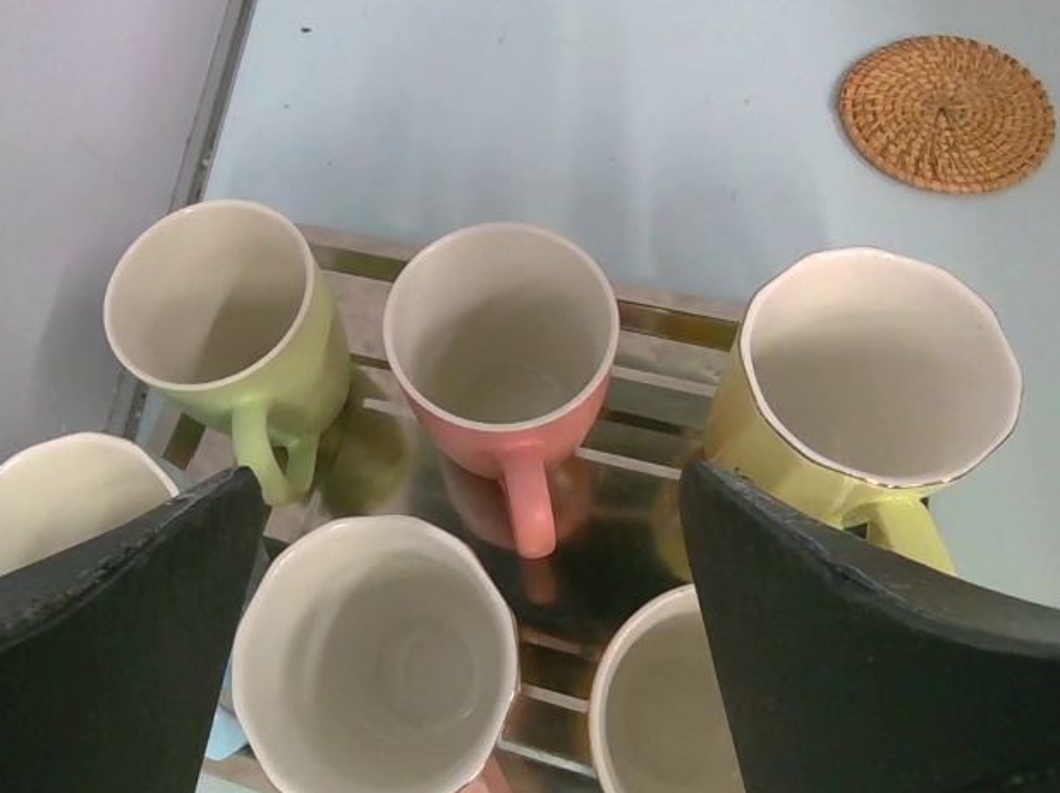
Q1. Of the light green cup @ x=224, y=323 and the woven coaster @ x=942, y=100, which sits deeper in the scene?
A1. The woven coaster.

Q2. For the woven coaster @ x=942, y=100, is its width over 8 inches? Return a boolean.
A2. False

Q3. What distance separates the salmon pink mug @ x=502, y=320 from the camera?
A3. 12 inches.

